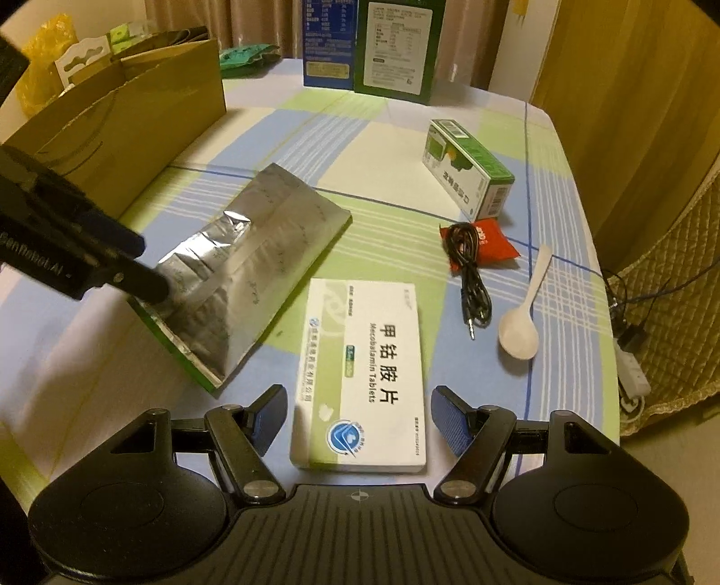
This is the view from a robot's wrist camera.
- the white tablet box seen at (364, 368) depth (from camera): 8 inches
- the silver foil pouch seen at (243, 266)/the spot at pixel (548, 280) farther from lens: the spot at pixel (548, 280)
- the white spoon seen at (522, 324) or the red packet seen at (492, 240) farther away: the red packet
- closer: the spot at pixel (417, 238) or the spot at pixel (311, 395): the spot at pixel (311, 395)
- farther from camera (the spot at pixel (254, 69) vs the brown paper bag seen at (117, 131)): the spot at pixel (254, 69)
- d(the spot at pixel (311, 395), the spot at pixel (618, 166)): 32 inches
